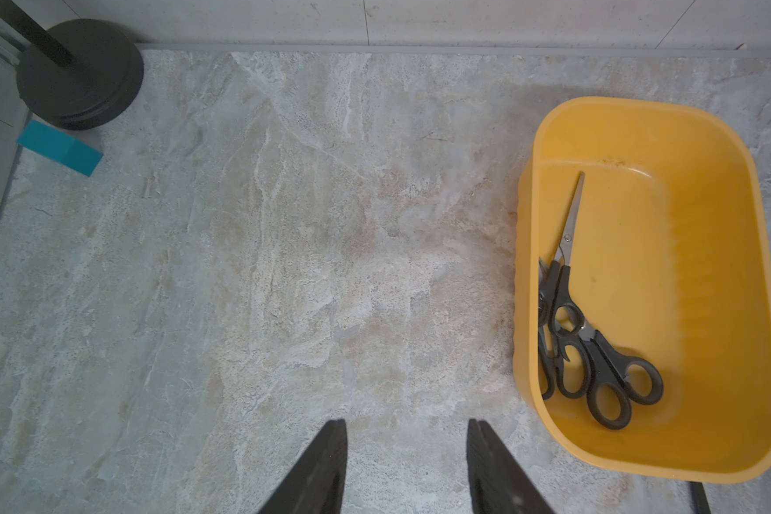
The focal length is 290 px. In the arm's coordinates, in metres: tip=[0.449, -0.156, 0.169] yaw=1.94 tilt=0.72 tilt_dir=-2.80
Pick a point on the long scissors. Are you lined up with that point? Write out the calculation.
Long scissors: pixel (606, 364)
Going straight down, the gripper lands at: (406, 374)
Offset right in the picture: about 0.163 m
Offset up in the picture: about 0.006 m
Picture right, in the arm's axes = (cos(yaw), sin(yaw)) = (cos(1.94), sin(1.94)) = (-0.361, 0.933)
Picture up, in the arm's axes = (-sin(yaw), cos(yaw)) = (-0.933, -0.361)
Move = offset right * picture right + offset up * picture up = 0.163 * (-0.361, 0.933) + 0.006 * (-0.933, -0.361) = (-0.064, 0.150) m
Target = tip + move = (0.449, -0.156) + (-0.064, 0.150) = (0.385, -0.006) m
Length of the move = sqrt((-0.064)^2 + 0.150^2) = 0.163 m
Lined up (within 0.02 m)? 0.163 >= 0.02, so no
